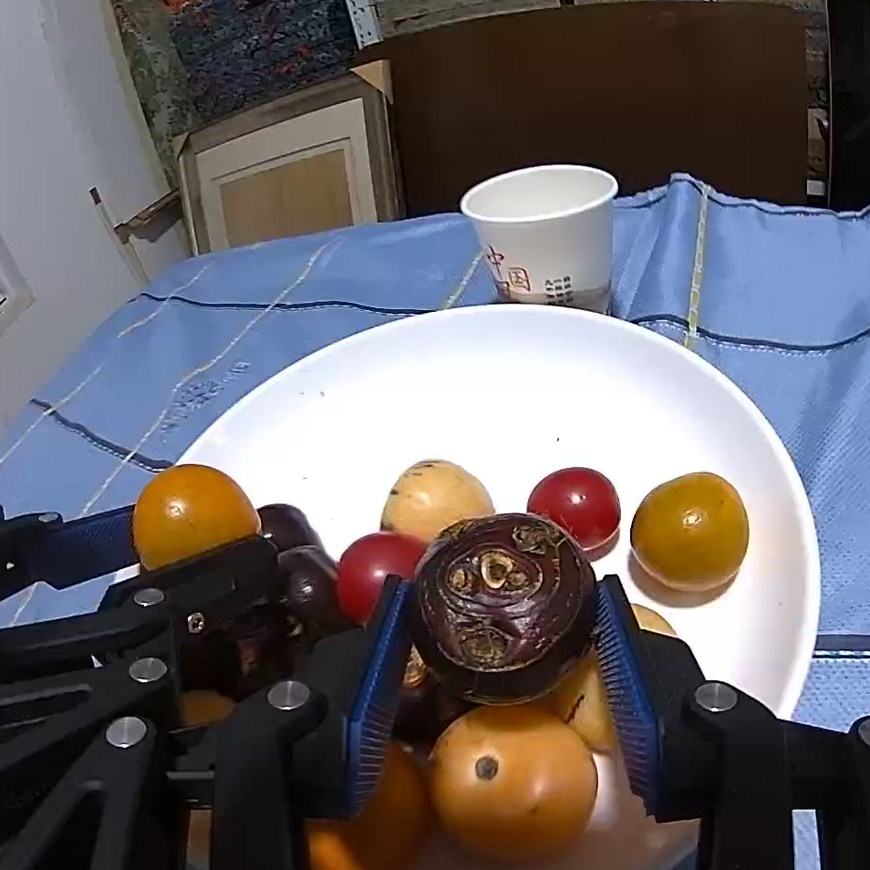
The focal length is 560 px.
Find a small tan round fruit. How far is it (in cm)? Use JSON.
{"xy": [512, 779], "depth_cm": 11.4}
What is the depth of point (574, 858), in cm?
11.1
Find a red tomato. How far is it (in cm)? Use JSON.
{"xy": [579, 500], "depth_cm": 18.0}
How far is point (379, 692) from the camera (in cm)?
8.5
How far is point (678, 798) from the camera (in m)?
0.062
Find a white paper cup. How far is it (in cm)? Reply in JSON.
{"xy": [543, 223], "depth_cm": 22.2}
